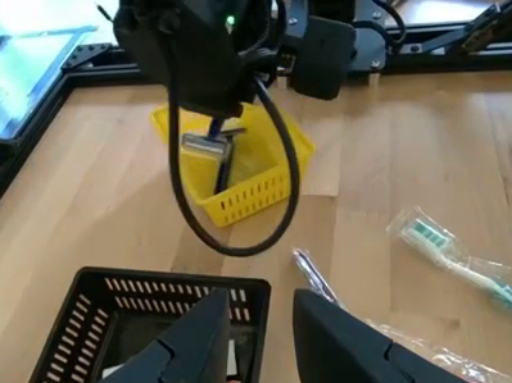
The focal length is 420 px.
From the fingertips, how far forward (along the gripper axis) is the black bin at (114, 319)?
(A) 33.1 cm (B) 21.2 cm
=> B
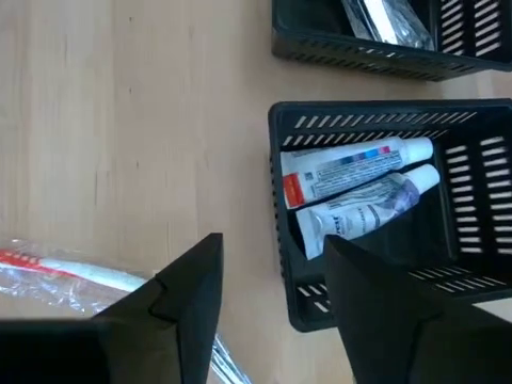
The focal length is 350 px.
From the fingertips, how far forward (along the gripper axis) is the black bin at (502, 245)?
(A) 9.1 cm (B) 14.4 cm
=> A
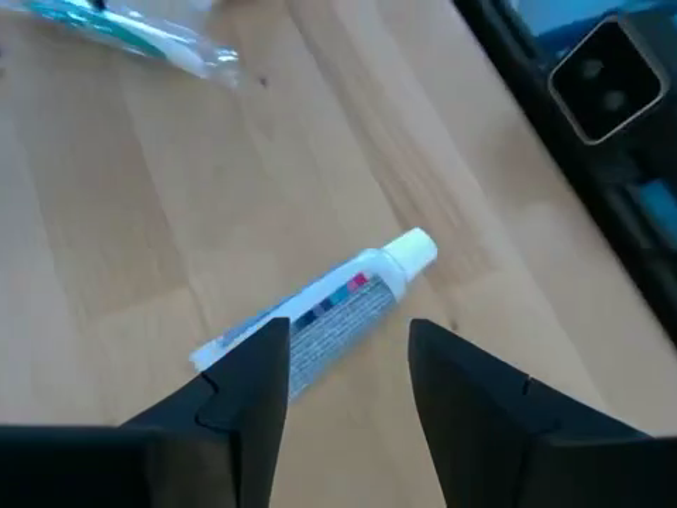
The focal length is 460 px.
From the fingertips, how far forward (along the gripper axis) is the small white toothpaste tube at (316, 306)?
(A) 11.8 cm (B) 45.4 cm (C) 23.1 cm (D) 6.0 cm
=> D
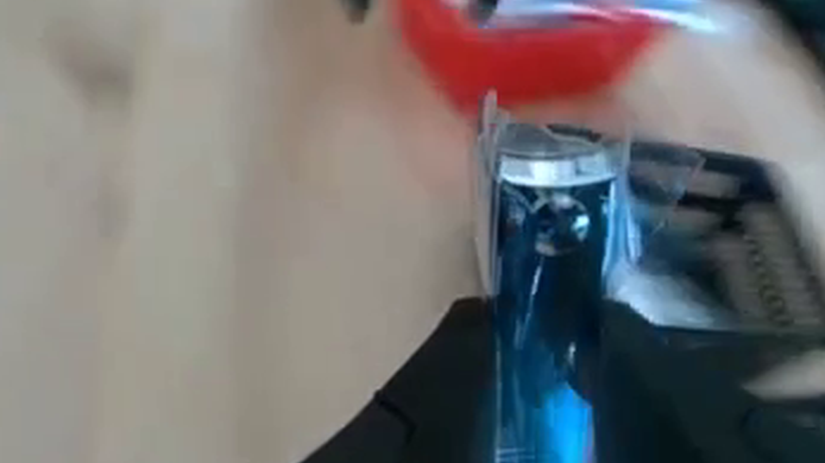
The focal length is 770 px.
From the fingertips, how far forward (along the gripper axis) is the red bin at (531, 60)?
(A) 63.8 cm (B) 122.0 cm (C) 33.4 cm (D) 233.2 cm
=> C
